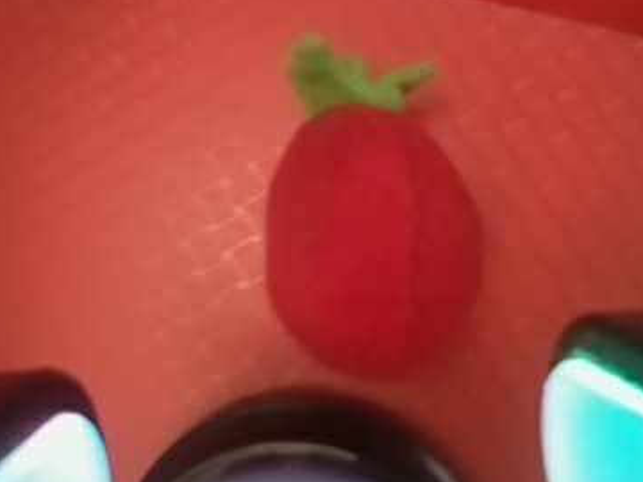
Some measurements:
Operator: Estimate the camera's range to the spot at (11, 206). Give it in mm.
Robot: 161
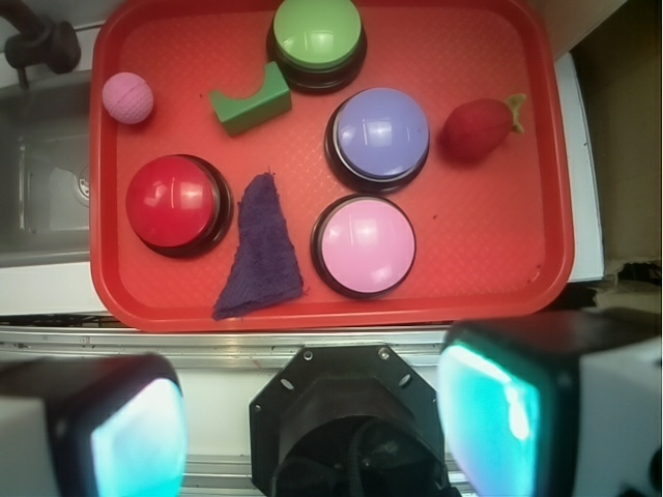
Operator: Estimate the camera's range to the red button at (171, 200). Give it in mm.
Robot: 264
